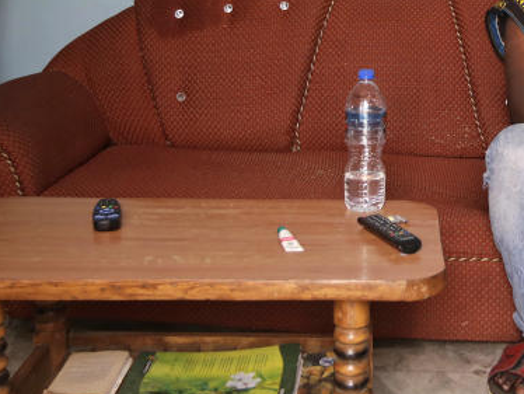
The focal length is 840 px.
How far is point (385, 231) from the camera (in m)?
1.49
